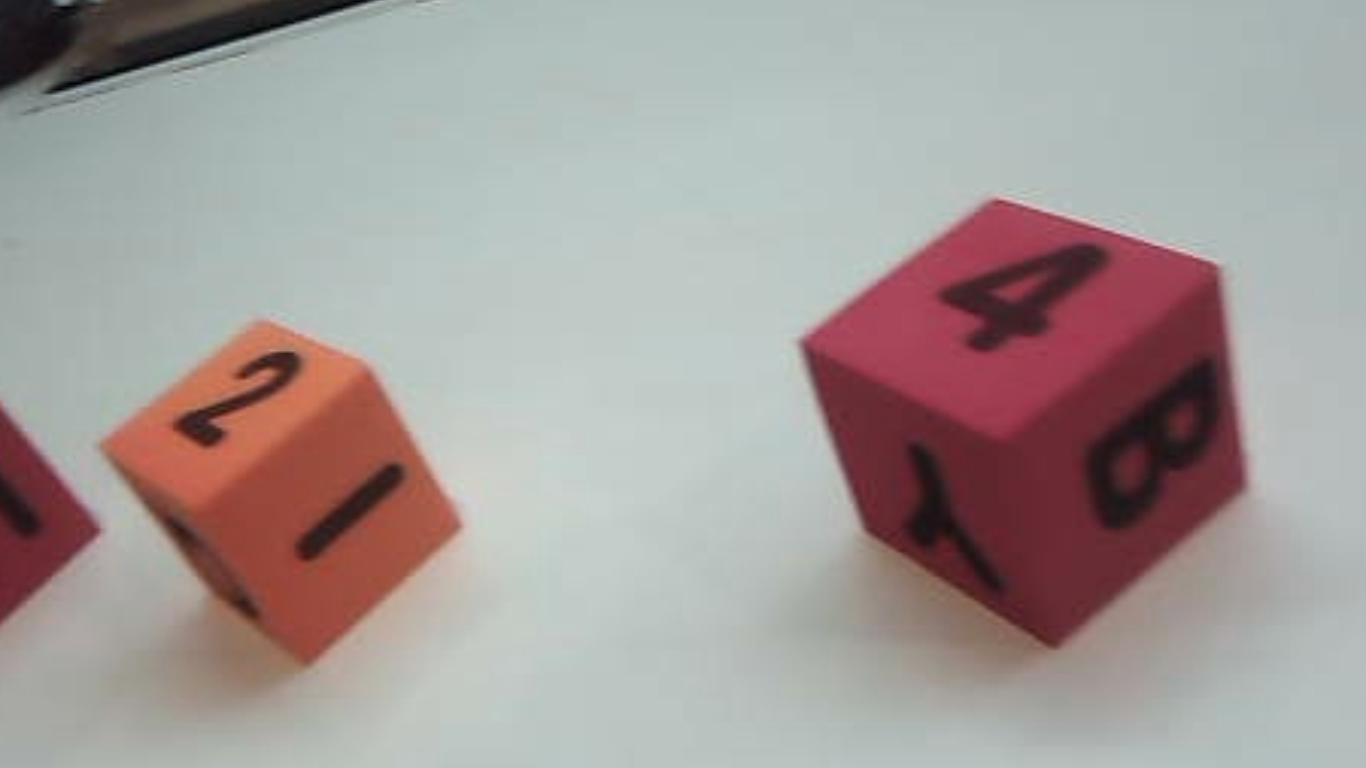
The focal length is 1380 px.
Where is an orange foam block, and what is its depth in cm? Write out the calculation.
Position in the image: (286, 487)
Opposite edges: (200, 365), (384, 599)
Span in pixels = √((384 - 200)² + (599 - 365)²) = 298 px
Actual span ≈ 7.1 cm
Distance from the camera = focal length × actual span / span in pixels = 1380 × 7.1 / 298 = 32.9 cm
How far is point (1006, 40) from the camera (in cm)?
41.4
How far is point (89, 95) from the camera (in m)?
0.727
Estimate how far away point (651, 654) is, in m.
0.279
